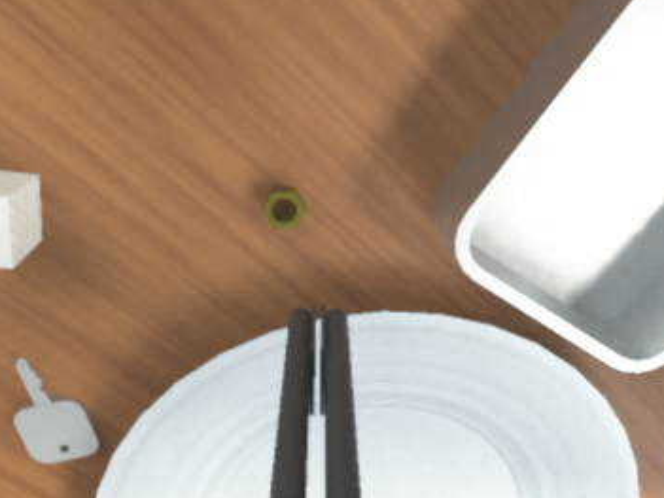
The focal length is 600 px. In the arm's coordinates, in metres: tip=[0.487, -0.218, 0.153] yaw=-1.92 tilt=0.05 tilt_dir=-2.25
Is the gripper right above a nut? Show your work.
Nut: pixel (279, 218)
Where the gripper would land: (307, 178)
Error right in the picture ≈ -0.009 m
Error up in the picture ≈ -0.013 m
Picture right, in the arm's axes = (cos(yaw), sin(yaw)) = (cos(-1.92), sin(-1.92)) = (-0.342, -0.940)
Picture up, in the arm's axes = (-sin(yaw), cos(yaw)) = (0.940, -0.342)
Move = error right · picture right + error up · picture up = -0.009 · (-0.342, -0.940) + (-0.013) · (0.940, -0.342) = (-0.009, 0.013) m
Goal = tip + move = (0.487, -0.218) + (-0.009, 0.013) = (0.478, -0.205) m
Length of the move = √((-0.009)² + 0.013²) = 0.016 m
Lined up (within 0.02 m)? 0.016 < 0.02, so yes
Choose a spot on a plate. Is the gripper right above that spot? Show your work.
Plate: pixel (422, 462)
Where the gripper would land: (307, 178)
Error right in the picture ≈ 0.050 m
Error up in the picture ≈ -0.122 m
Picture right, in the arm's axes = (cos(yaw), sin(yaw)) = (cos(-1.92), sin(-1.92)) = (-0.342, -0.940)
Picture up, in the arm's axes = (-sin(yaw), cos(yaw)) = (0.940, -0.342)
Move = error right · picture right + error up · picture up = 0.050 · (-0.342, -0.940) + (-0.122) · (0.940, -0.342) = (-0.132, -0.005) m
Goal = tip + move = (0.487, -0.218) + (-0.132, -0.005) = (0.355, -0.223) m
Length of the move = √((-0.132)² + (-0.005)²) = 0.132 m
Lined up (within 0.02 m)? 0.132 ≥ 0.02, so no
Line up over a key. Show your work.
Key: pixel (53, 421)
Where the gripper would land: (307, 178)
Error right in the picture ≈ -0.095 m
Error up in the picture ≈ -0.098 m
Picture right, in the arm's axes = (cos(yaw), sin(yaw)) = (cos(-1.92), sin(-1.92)) = (-0.342, -0.940)
Picture up, in the arm's axes = (-sin(yaw), cos(yaw)) = (0.940, -0.342)
Move = error right · picture right + error up · picture up = -0.095 · (-0.342, -0.940) + (-0.098) · (0.940, -0.342) = (-0.060, 0.123) m
Goal = tip + move = (0.487, -0.218) + (-0.060, 0.123) = (0.427, -0.095) m
Length of the move = √((-0.060)² + 0.123²) = 0.137 m
Lined up before the move (within 0.02 m)? 0.137 ≥ 0.02, so no
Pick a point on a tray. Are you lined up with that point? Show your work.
Tray: pixel (659, 150)
Where the gripper would land: (307, 178)
Error right in the picture ≈ 0.121 m
Error up in the picture ≈ 0.012 m
Picture right, in the arm's axes = (cos(yaw), sin(yaw)) = (cos(-1.92), sin(-1.92)) = (-0.342, -0.940)
Picture up, in the arm's axes = (-sin(yaw), cos(yaw)) = (0.940, -0.342)
Move = error right · picture right + error up · picture up = 0.121 · (-0.342, -0.940) + 0.012 · (0.940, -0.342) = (-0.030, -0.118) m
Goal = tip + move = (0.487, -0.218) + (-0.030, -0.118) = (0.457, -0.336) m
Length of the move = √((-0.030)² + (-0.118)²) = 0.122 m
Lined up (within 0.02 m)? 0.122 ≥ 0.02, so no
